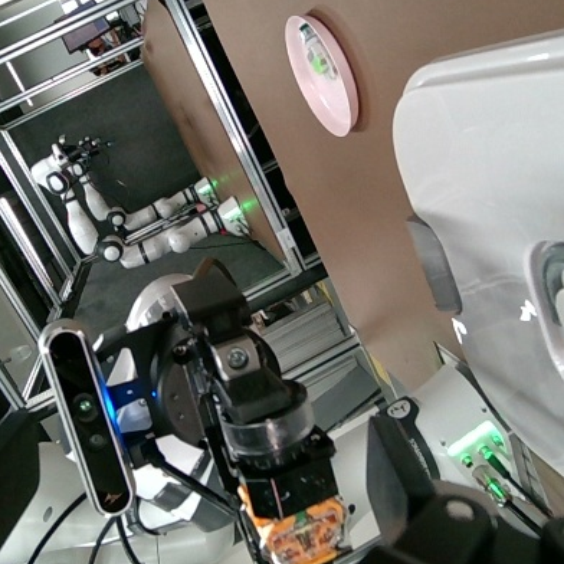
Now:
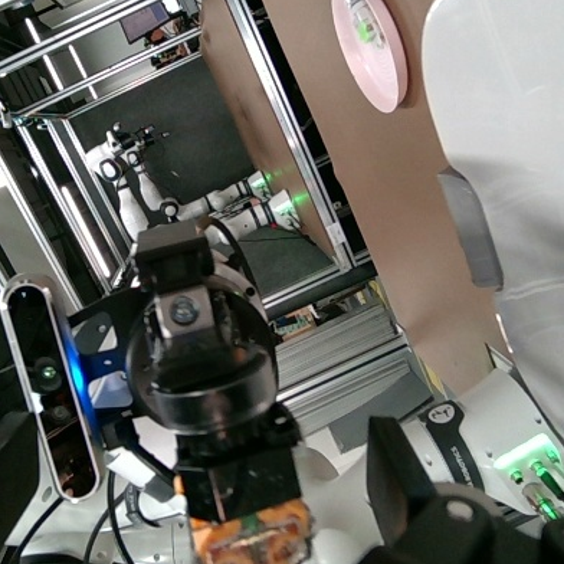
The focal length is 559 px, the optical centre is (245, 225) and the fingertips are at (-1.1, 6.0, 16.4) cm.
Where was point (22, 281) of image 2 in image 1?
[57, 327]
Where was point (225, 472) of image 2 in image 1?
[283, 480]
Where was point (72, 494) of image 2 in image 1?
[108, 509]
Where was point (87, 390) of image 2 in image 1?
[116, 418]
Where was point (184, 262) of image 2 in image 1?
[229, 316]
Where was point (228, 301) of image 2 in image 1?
[262, 345]
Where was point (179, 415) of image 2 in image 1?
[247, 440]
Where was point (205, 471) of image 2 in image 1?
[268, 481]
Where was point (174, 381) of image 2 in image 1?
[244, 416]
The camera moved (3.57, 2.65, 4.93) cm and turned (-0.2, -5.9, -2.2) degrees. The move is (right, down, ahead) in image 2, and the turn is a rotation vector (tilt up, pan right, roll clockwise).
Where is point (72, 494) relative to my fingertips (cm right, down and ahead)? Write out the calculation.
In image 1: (108, 509)
Lens distortion: small
Without the rotation = (108, 509) rotated by (0.2, 5.9, 2.2) degrees = (157, 497)
Shift in x = 157 - 72 = 85 px
Pixels from centre = 157 - 245 = -88 px
Depth = (focal length · move right - pixels from centre · move ahead) / shift = (559 · 3.57 - (-88) · 4.93) / 85 = (1995.63 - (-433.84)) / 85 = 2429.47 / 85 = 28.6 cm
Right of the camera = (x - centre x) · depth / focal length = (72 - 245) · 28.6 / 559 = -8.9 cm
Down from the camera = (y - centre y) · depth / focal length = (494 - 225) · 28.6 / 559 = 13.8 cm
From the fingertips = (right, down, depth) - fingertips = (-8.9, 13.8, 28.6) - (-1.1, 6.0, 16.4) = (-7.8, 7.8, 12.2) cm
Between the fingers? no
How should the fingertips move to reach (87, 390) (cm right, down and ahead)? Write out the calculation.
In image 1: (116, 418)
Lens distortion: small
Without the rotation = (116, 418) rotated by (0.2, 5.9, 2.2) degrees = (168, 408)
Shift in x = 168 - 87 = 81 px
Pixels from centre = 168 - 245 = -77 px
Depth = (focal length · move right - pixels from centre · move ahead) / shift = (559 · 3.57 - (-77) · 4.93) / 81 = (1995.63 - (-379.61)) / 81 = 2375.24 / 81 = 29.3 cm
Right of the camera ≈ -8.4 cm
Down from the camera ≈ 8.8 cm
From the fingertips = (right, down, depth) - fingertips = (-8.4, 8.8, 29.3) - (-1.1, 6.0, 16.4) = (-7.3, 2.8, 12.9) cm
Between the fingers? no
